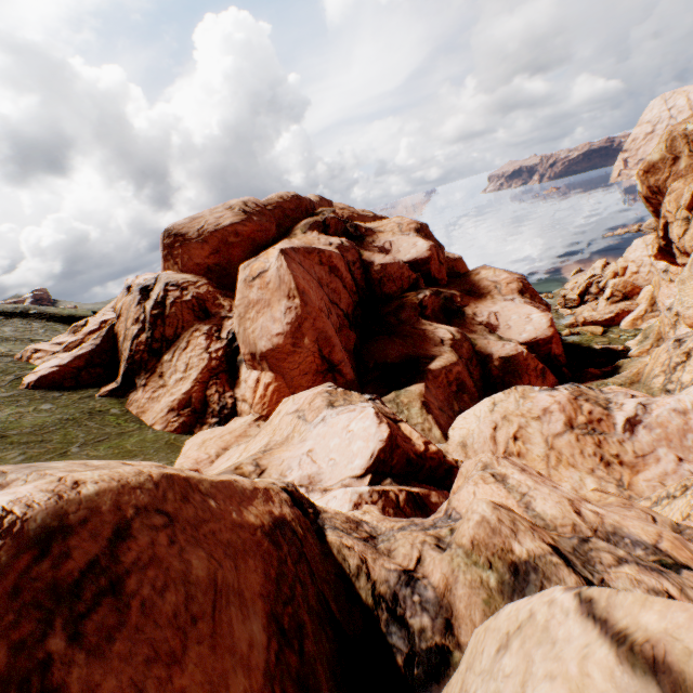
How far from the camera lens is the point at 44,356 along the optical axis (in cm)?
3753

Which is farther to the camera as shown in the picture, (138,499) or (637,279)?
(637,279)

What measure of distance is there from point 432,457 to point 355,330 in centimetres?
2089

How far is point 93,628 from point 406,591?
2578mm

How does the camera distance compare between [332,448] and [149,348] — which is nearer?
[332,448]

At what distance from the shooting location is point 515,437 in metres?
17.2

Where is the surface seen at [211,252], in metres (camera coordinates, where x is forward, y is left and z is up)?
(36.25, 14.10, 9.80)

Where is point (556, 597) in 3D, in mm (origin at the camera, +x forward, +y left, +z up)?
(1573, -951, -1138)

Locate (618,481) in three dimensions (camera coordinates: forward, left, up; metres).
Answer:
(14.74, -11.59, -5.74)

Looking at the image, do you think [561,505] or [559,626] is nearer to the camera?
[559,626]

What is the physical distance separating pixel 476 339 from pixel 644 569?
31.8 m

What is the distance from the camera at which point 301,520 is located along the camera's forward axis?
356cm

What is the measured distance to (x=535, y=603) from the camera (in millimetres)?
1663

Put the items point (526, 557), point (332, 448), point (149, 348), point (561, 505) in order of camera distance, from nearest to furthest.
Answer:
point (526, 557) → point (561, 505) → point (332, 448) → point (149, 348)

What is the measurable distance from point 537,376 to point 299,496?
1314 inches

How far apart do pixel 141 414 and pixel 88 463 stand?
32937 mm

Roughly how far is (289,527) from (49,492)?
2022mm

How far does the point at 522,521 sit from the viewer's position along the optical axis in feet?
10.9

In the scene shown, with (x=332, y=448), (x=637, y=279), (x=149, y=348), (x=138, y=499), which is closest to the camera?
(x=138, y=499)

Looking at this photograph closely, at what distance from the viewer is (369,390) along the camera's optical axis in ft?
84.4

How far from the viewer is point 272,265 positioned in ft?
89.4

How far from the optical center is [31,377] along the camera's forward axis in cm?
3300

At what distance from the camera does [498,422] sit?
17.9 m
